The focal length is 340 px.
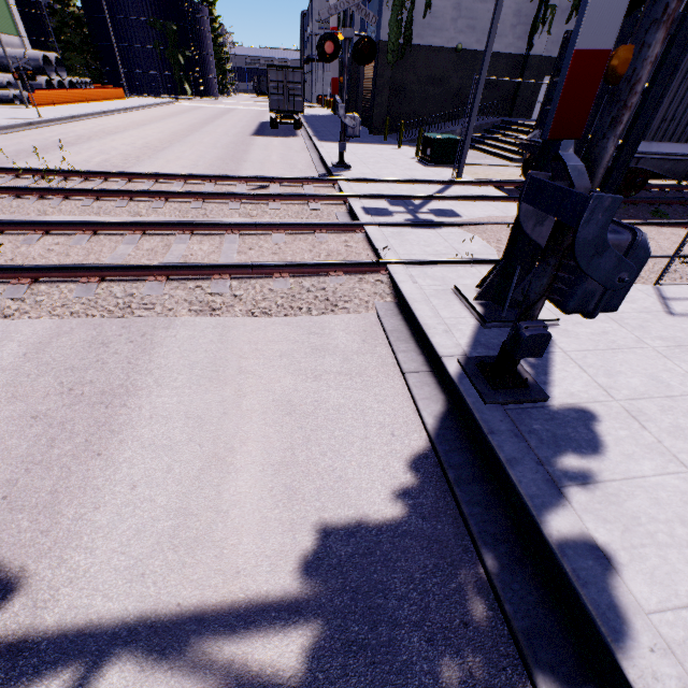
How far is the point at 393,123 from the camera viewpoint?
78.7 feet

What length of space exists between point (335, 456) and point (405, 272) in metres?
3.59

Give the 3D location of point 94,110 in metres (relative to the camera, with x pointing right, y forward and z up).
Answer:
(-19.47, 26.80, 18.21)

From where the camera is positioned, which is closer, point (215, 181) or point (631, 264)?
point (631, 264)

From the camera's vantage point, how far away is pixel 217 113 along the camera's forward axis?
114 feet

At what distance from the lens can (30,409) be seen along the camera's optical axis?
3354 mm

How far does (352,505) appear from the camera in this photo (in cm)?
276

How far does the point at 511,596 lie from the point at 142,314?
16.6 ft

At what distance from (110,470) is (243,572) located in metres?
1.47

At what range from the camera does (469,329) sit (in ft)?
14.7

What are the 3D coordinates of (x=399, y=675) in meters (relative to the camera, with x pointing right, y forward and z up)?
(0.32, 1.97, -1.90)

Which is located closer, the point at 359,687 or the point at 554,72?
the point at 359,687

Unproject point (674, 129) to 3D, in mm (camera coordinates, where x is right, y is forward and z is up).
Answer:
(9242, 9617, 5996)

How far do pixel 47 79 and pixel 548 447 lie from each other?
156 ft

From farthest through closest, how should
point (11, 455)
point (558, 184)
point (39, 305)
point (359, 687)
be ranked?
point (39, 305), point (11, 455), point (558, 184), point (359, 687)

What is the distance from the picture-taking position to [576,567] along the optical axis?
222cm

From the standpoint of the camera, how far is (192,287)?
207 inches

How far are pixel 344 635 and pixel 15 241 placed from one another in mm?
8219

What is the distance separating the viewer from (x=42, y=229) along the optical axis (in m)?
6.61

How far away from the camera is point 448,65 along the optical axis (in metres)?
22.5

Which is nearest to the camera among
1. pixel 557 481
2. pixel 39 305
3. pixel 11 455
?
pixel 557 481

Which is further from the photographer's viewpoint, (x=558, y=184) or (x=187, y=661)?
(x=558, y=184)

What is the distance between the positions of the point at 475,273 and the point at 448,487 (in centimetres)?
408
